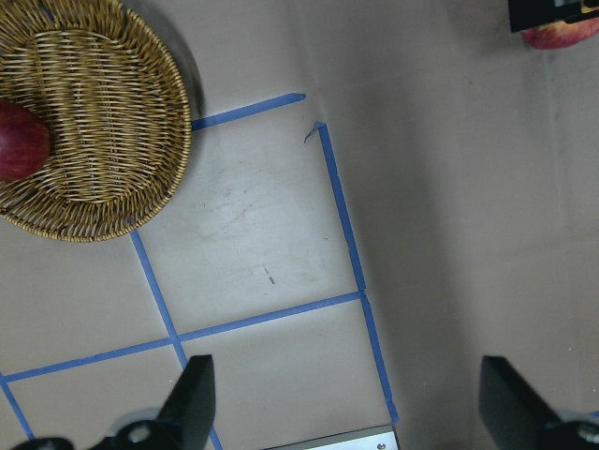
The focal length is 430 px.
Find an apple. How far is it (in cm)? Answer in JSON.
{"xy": [23, 131], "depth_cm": 40.6}
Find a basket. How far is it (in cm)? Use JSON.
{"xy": [84, 63], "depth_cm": 43.6}
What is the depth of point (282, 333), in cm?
52.6
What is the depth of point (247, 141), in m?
0.465
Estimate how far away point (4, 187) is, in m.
0.454
